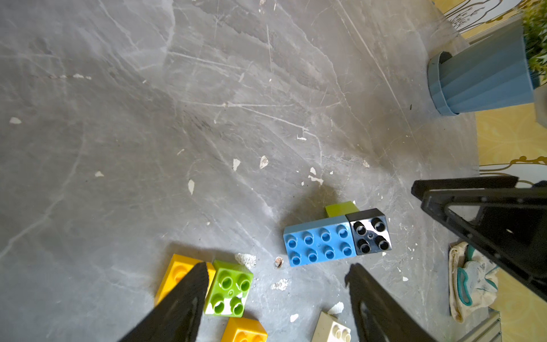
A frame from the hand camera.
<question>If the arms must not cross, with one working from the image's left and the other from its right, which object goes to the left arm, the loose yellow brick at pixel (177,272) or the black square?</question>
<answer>the loose yellow brick</answer>
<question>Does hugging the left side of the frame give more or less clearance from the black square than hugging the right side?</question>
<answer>more</answer>
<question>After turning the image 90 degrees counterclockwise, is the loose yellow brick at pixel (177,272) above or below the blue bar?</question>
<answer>below</answer>
